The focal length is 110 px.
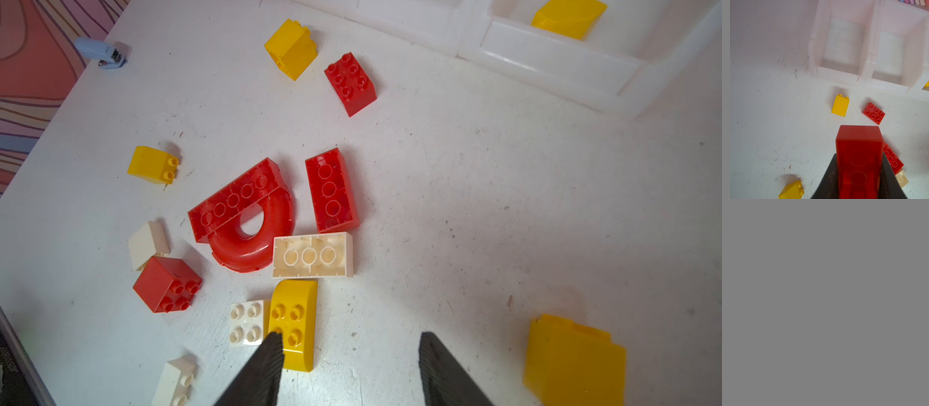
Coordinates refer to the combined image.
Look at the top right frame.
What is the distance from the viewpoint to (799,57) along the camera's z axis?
0.298 meters

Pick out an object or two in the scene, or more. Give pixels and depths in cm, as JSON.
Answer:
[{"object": "containers", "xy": [866, 72], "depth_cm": 22.2}, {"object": "red brick", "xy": [858, 141], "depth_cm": 6.3}]

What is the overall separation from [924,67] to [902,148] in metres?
0.194

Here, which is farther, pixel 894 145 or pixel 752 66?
pixel 752 66

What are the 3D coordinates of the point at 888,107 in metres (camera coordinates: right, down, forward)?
(0.156, 0.020, 0.267)

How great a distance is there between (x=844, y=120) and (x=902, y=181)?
191mm

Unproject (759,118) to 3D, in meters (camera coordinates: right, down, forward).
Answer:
(-0.152, 0.039, 0.292)

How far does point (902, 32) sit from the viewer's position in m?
0.264

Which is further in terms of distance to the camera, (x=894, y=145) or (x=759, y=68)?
(x=759, y=68)

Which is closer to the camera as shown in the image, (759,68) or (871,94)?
(871,94)

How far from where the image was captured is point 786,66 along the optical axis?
29.9 centimetres

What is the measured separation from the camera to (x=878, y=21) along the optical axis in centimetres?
21.0

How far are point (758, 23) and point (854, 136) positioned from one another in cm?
36.5

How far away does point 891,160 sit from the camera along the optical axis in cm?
23.7

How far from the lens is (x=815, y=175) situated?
10.66 inches

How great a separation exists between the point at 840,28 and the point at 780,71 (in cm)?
18.3

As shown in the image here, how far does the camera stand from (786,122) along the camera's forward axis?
11.27 inches

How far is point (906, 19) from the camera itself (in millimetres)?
228
